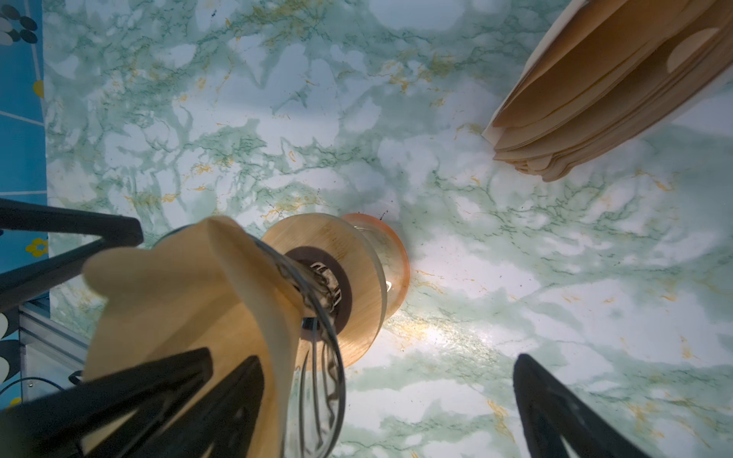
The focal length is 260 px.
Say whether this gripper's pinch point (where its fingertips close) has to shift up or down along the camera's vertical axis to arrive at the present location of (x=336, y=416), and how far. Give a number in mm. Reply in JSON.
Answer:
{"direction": "down", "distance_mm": 19}

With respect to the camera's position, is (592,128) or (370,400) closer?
(592,128)

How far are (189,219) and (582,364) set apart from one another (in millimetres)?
447

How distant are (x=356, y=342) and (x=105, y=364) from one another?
11.1 centimetres

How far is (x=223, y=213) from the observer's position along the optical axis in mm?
310

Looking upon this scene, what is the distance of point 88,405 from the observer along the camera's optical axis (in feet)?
0.212

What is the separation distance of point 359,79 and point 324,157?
3.08 inches

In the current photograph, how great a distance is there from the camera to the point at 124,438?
0.248 ft

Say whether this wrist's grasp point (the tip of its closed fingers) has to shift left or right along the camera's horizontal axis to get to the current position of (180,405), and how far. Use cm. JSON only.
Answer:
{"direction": "left", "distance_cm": 6.9}

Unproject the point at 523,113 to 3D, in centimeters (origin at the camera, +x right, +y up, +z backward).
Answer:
(9.8, 7.4, -18.5)

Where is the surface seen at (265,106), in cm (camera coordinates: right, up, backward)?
(-13.3, 11.9, -27.9)

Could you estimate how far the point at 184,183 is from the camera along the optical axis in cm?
32.2

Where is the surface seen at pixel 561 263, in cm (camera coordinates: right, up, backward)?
(14.5, -3.2, -21.4)

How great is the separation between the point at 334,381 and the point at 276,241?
0.334ft

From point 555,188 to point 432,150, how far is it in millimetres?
105

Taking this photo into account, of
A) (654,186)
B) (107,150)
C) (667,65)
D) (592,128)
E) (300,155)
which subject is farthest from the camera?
(107,150)

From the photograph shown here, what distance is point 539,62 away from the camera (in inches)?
6.07

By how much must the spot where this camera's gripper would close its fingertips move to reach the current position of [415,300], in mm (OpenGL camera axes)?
(29, -21, -158)

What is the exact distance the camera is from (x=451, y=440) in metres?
0.256

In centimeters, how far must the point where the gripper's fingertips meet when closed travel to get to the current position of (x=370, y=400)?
22.5

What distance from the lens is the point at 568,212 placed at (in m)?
0.209

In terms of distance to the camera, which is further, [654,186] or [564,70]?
[654,186]

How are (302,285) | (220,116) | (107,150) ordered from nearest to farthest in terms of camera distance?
(302,285) → (220,116) → (107,150)

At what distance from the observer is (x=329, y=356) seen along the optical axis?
9.6 centimetres

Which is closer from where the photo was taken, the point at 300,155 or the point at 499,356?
the point at 499,356

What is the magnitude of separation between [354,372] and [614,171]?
0.968 ft

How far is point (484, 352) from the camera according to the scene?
9.40 inches
